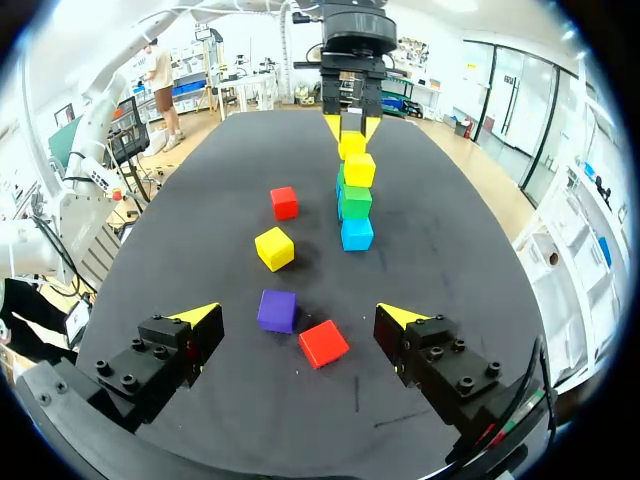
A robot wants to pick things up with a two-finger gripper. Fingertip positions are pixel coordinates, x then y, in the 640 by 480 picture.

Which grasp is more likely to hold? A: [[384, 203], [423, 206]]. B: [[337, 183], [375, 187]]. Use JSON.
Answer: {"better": "B", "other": "misses"}

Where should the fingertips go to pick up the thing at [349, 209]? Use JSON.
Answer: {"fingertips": [[325, 186], [389, 192]]}

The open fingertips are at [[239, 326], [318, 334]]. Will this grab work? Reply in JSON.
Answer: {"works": false, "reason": "blocked"}

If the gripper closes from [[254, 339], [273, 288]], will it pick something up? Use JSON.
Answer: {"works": true}

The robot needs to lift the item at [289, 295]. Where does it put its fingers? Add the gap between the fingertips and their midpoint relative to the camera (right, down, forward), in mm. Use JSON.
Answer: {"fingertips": [[252, 312], [307, 319]], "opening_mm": 52, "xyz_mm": [-25, 79, 187]}

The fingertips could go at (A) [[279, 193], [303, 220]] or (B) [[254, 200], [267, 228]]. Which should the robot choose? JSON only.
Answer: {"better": "A", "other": "misses"}

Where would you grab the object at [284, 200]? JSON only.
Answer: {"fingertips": [[265, 211], [302, 204]]}

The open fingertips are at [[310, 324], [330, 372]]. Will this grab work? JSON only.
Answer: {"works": true}

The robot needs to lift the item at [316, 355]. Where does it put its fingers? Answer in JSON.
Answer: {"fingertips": [[294, 362], [347, 334]]}

